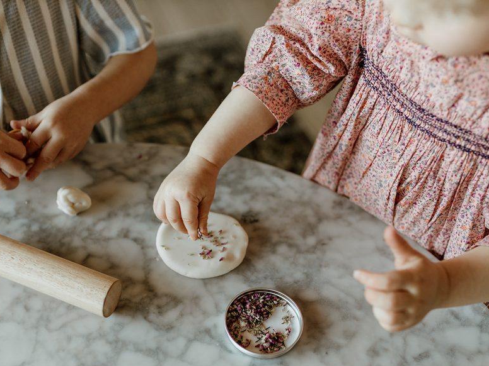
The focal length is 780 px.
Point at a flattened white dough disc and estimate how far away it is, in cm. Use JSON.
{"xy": [203, 248], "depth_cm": 74.4}
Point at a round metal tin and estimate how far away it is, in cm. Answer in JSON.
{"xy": [288, 341], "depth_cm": 68.8}
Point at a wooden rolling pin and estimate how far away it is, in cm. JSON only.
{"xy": [43, 272], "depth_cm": 70.5}
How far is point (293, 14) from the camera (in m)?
0.735
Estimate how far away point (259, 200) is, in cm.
78.9
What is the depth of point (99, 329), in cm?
69.9
